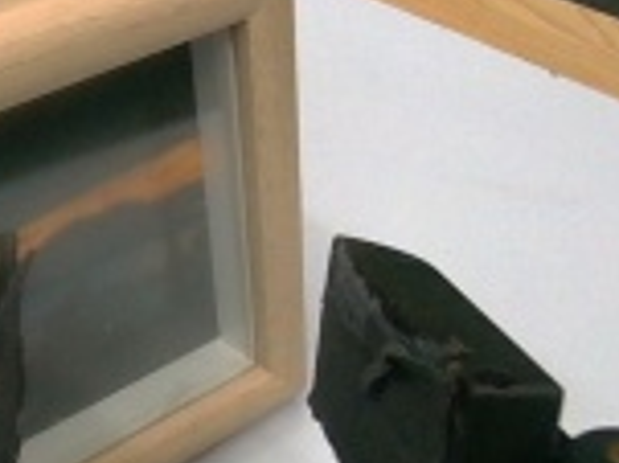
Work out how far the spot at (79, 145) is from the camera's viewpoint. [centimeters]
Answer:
17.0 cm
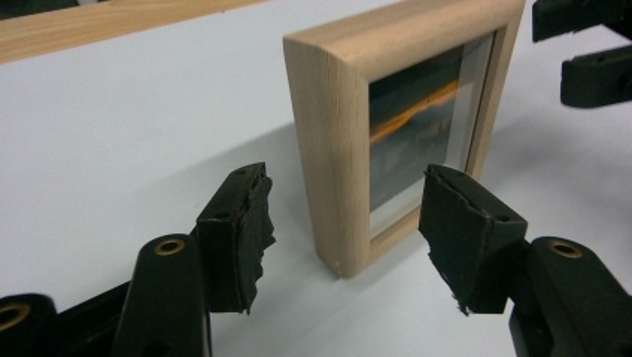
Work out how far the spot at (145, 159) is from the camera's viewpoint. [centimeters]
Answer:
21.0 cm
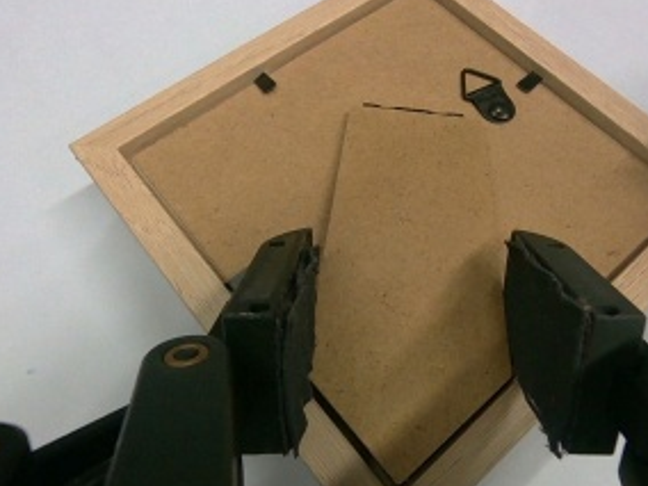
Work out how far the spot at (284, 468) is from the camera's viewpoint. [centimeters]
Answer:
12.2 cm
